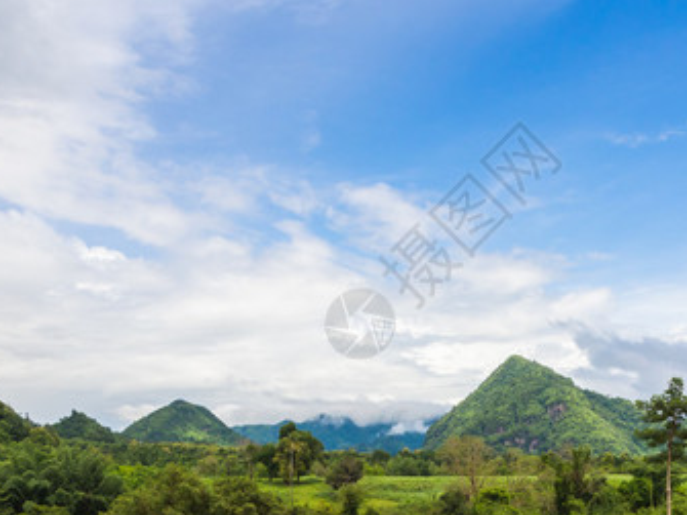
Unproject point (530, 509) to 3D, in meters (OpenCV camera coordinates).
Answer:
(14.37, 19.22, 49.17)

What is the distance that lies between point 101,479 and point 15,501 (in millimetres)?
5159

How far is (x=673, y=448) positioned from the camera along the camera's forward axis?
26943mm

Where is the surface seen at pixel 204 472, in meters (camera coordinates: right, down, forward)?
(-15.73, 25.18, 81.42)

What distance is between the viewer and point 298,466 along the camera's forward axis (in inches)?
3057

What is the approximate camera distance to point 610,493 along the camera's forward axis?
54193mm

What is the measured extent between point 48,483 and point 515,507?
31.9 metres

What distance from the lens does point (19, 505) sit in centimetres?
4844

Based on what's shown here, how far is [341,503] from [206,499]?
7.90m

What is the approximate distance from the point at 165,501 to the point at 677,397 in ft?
76.4

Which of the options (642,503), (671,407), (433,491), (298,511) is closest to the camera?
(671,407)

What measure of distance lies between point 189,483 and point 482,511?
22829 millimetres

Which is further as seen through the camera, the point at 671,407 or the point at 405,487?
the point at 405,487

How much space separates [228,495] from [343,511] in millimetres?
6670

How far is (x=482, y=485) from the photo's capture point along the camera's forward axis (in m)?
59.2

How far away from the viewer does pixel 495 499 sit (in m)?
51.2

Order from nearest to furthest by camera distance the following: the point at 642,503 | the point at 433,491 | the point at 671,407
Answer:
the point at 671,407 → the point at 642,503 → the point at 433,491

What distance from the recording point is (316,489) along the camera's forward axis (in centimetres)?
7143

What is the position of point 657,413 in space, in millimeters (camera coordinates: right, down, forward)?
(13401, 6654, 26587)

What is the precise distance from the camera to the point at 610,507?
5254 centimetres

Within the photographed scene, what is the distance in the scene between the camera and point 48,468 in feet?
161

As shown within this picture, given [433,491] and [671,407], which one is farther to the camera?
[433,491]
